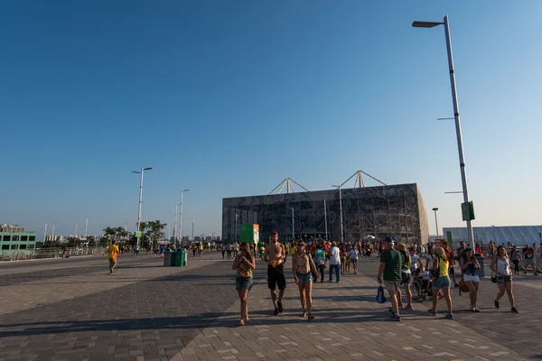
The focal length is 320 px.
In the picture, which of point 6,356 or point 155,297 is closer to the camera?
point 6,356

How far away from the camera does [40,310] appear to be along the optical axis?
7449 mm

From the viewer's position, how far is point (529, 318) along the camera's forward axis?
6652mm

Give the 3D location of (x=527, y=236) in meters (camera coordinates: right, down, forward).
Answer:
(44.72, 9.67, 55.69)

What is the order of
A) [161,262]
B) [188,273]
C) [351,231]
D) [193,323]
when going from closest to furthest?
1. [193,323]
2. [188,273]
3. [161,262]
4. [351,231]

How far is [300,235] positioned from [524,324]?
70049mm

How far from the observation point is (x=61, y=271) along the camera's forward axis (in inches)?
695

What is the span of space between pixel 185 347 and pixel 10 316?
4.84 metres

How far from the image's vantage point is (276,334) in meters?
5.58

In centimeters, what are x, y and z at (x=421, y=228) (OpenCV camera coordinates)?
(3099, 996, 6594)

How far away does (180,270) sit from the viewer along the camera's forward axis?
1831cm

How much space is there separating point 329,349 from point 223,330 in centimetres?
201

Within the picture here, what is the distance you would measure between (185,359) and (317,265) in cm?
994

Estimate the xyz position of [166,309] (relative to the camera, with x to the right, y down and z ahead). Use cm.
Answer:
(-250, 308, 766)

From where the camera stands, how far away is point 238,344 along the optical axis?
5027 mm

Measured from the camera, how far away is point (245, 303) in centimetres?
632

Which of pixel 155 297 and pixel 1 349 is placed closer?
pixel 1 349

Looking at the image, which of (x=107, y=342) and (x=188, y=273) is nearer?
(x=107, y=342)

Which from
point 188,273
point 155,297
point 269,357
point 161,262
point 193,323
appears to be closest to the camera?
point 269,357

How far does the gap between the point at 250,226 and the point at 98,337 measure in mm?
32922

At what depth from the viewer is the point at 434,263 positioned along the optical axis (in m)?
7.36

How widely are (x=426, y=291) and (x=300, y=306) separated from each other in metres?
3.71

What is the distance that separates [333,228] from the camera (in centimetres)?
7175
